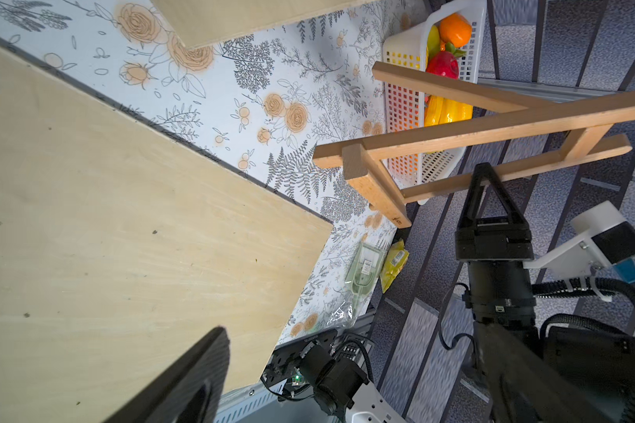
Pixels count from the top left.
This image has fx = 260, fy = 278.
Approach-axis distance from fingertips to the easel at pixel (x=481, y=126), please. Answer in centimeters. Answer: about 12.7 cm
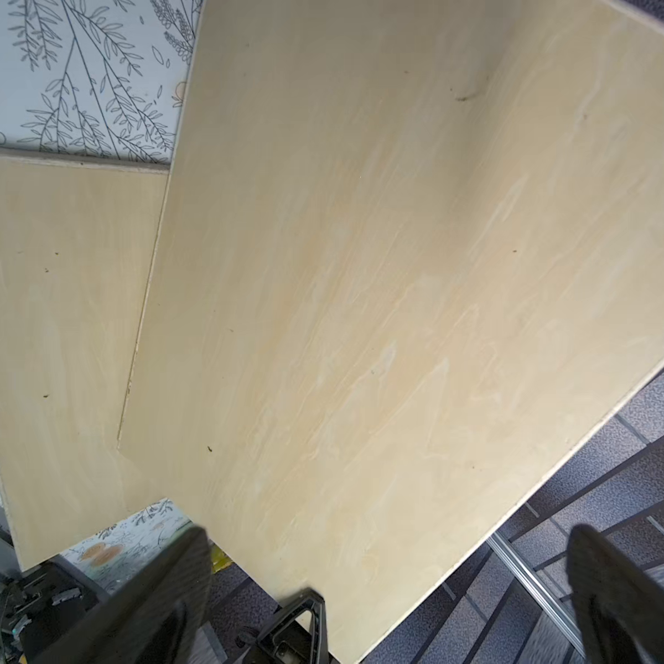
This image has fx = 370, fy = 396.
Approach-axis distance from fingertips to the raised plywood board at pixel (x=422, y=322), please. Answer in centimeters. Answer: about 12.0 cm
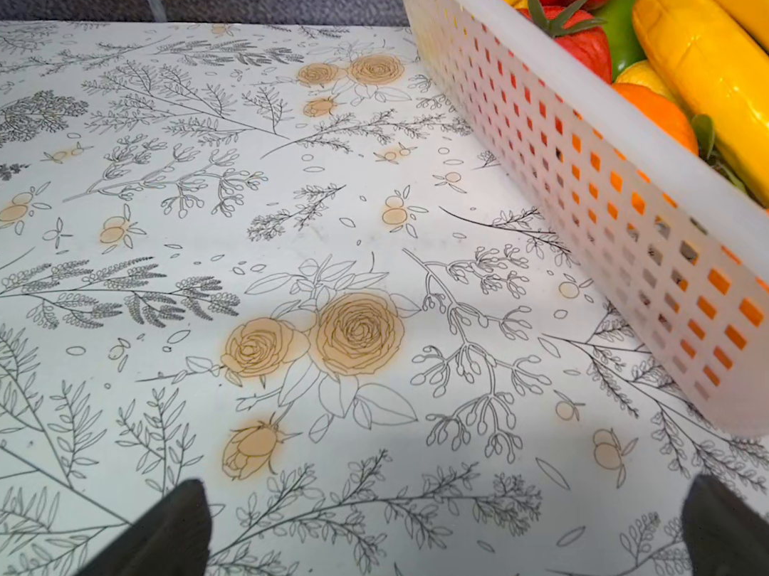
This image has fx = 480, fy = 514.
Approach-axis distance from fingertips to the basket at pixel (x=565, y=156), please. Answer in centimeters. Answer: about 11.1 cm
